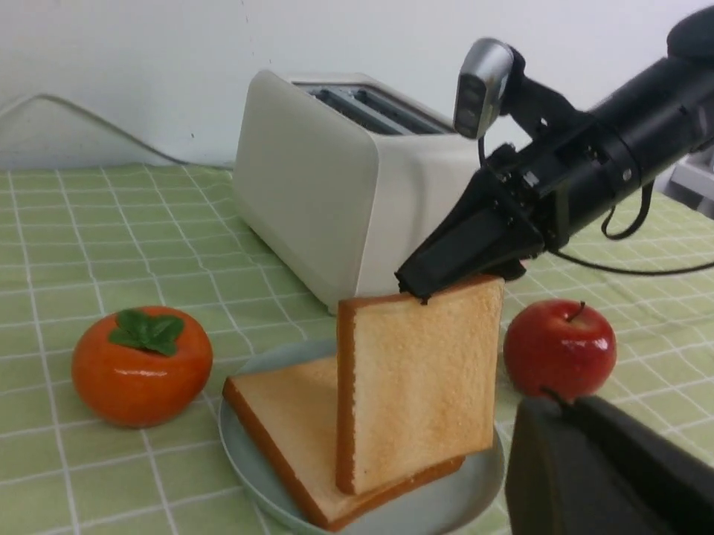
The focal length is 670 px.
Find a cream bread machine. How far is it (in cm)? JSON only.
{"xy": [312, 200], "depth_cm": 55.4}
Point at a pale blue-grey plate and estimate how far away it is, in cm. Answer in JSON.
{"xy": [454, 497], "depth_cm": 42.1}
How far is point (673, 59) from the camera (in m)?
0.371
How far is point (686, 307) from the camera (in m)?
0.736
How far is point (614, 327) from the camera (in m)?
0.671
